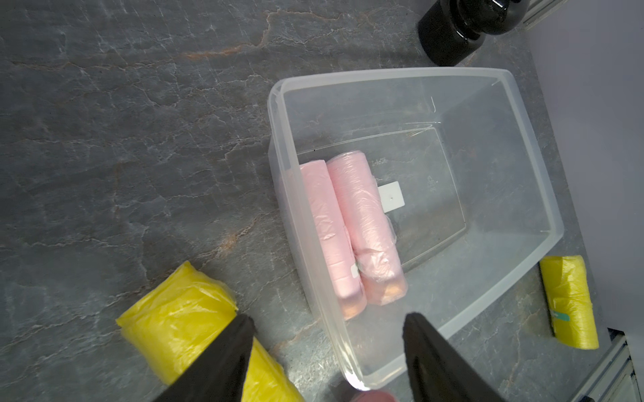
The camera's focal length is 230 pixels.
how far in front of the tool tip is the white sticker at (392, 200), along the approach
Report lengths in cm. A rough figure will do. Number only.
19

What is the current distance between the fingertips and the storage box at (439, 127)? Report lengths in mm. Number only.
329

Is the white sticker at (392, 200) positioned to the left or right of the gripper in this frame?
right

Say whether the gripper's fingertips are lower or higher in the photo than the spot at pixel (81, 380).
higher

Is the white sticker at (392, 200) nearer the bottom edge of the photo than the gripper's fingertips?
no

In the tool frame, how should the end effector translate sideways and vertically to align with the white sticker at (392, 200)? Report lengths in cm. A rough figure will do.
9 to the right and 4 down

